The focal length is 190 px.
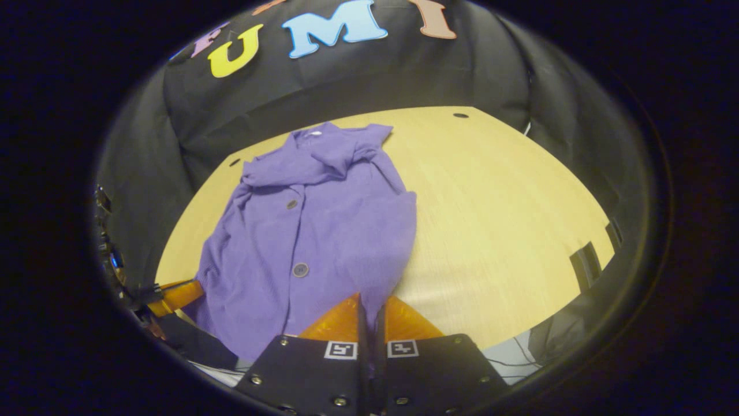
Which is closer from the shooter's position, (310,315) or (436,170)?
(310,315)

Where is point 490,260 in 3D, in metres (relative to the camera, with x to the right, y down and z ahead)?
(0.138, 0.062, 0.176)

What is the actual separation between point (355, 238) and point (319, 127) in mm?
457

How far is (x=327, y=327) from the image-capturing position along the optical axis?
8.8cm

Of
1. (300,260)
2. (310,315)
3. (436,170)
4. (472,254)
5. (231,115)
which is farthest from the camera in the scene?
(231,115)

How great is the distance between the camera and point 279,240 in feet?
0.76

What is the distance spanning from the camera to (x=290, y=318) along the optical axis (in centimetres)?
15.6

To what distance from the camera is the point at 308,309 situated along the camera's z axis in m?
0.16

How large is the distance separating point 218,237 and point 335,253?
0.730ft

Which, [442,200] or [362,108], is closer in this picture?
[442,200]

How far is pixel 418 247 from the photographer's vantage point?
0.682ft

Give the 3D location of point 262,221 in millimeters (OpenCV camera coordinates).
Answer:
(-172, 16, 259)

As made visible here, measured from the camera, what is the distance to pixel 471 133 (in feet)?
1.28

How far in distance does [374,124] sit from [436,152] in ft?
0.66

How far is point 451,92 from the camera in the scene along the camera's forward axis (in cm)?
52.2

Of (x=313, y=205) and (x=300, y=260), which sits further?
(x=313, y=205)

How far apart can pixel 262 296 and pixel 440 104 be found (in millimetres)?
821

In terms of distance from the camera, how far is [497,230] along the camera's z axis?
0.20m

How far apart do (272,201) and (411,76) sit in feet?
2.12

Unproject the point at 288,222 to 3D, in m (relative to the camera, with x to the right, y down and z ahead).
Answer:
(-0.120, 0.016, 0.251)

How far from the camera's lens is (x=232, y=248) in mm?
229

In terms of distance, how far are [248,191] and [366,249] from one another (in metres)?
0.29

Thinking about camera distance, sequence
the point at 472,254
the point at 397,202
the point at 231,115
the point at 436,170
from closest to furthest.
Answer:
the point at 472,254 < the point at 397,202 < the point at 436,170 < the point at 231,115
